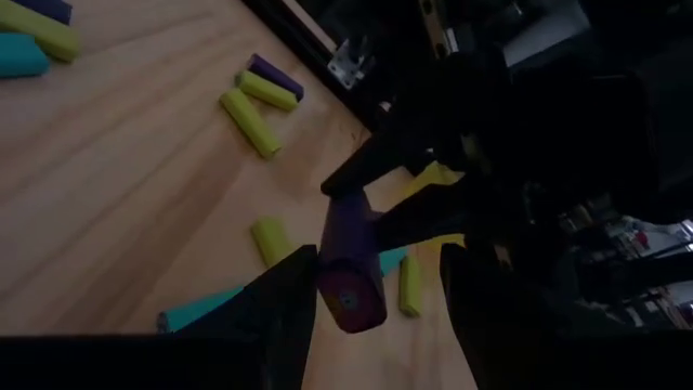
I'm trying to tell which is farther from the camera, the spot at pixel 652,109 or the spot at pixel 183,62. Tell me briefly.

The farther one is the spot at pixel 183,62.

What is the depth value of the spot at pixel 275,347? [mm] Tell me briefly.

Roughly 64 mm from the viewpoint.

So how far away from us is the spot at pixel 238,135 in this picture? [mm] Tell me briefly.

Somewhere near 345 mm.

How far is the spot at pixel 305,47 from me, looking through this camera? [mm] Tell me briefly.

The camera is 536 mm from the spot at pixel 305,47.

